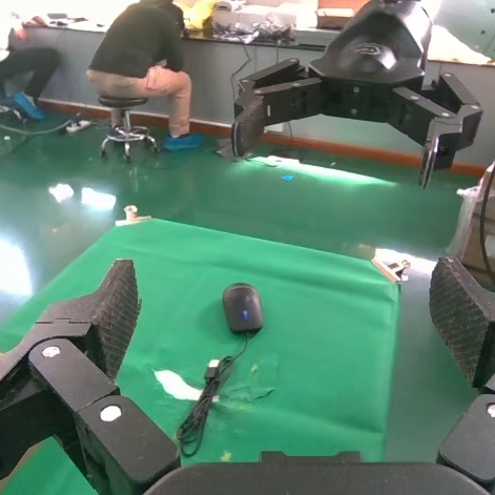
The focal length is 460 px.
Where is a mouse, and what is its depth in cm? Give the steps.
Location: (241, 307)
Opposite edges: (224, 311), (262, 305)
Size in the image = √((262 - 224)² + (311 - 305)²) = 38 px
Actual size ≈ 6.5 cm
Distance = focal length × actual size / size in the image = 460 × 6.5 / 38 = 78.7 cm
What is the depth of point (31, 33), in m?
4.43
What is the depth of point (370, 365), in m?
0.70
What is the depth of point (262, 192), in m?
3.37
